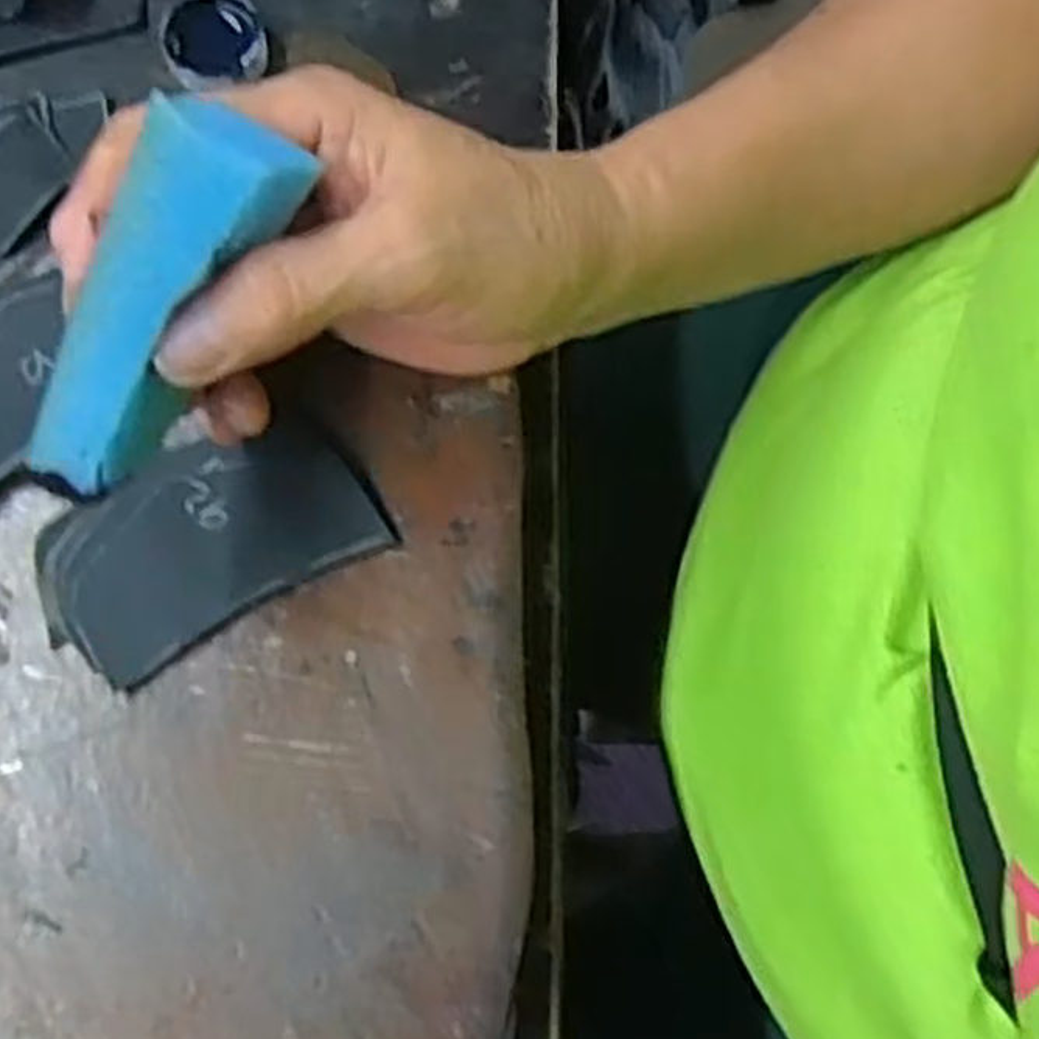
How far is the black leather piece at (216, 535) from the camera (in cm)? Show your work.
Endpoints: (50, 631), (352, 460)
Physical span ≈ 9.0 cm
Apparent span = √((352 − 50)² + (631 − 460)²) = 347 px
Focal length ≈ 1220 px
Distance from the camera = focal length × physical span / apparent span = 1220 × 9.0 / 347 = 31.6 cm
